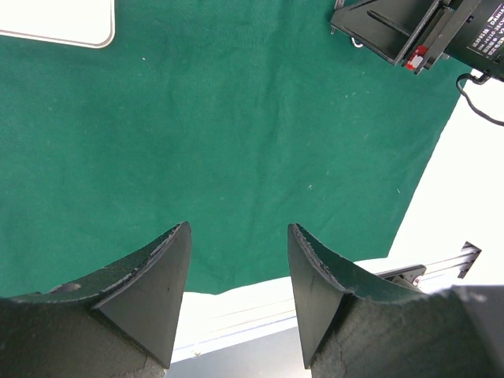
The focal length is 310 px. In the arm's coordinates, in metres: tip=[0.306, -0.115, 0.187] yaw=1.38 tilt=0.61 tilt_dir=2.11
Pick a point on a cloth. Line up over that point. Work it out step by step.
Cloth: pixel (237, 118)
Where the gripper would land: (162, 132)
Gap right in the picture ≈ 0.076 m
Gap up in the picture ≈ 0.003 m
Picture right, in the arm's axes = (cos(yaw), sin(yaw)) = (cos(1.38), sin(1.38)) = (0.190, 0.982)
Picture up, in the arm's axes = (-sin(yaw), cos(yaw)) = (-0.982, 0.190)
Move = gap right × picture right + gap up × picture up = 0.076 × (0.190, 0.982) + 0.003 × (-0.982, 0.190) = (0.011, 0.075) m
Goal = tip + move = (0.306, -0.115) + (0.011, 0.075) = (0.317, -0.040) m
Distance to move = √(0.011² + 0.075²) = 0.076 m
Lined up to begin with (within 0.02 m)? 0.076 ≥ 0.02, so no
